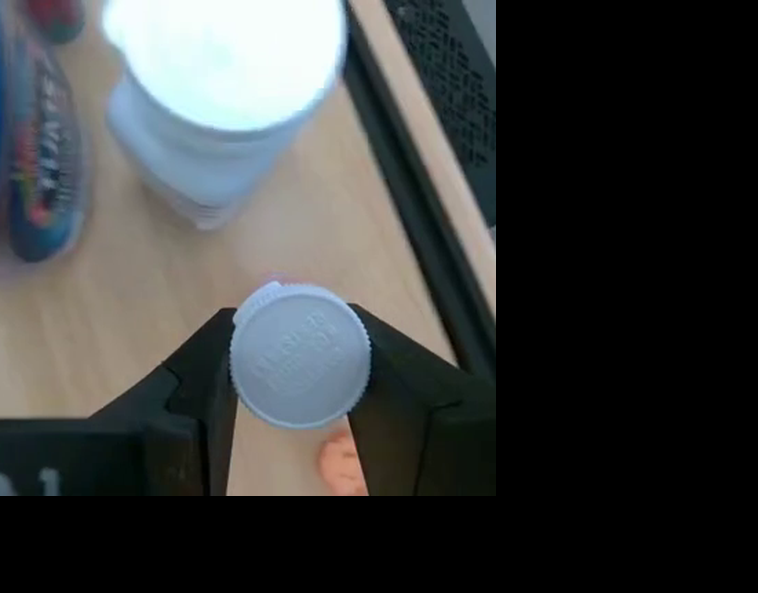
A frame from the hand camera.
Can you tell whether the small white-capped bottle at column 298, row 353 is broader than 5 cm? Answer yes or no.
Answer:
No.
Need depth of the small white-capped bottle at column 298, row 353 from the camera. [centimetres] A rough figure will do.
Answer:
8 cm.
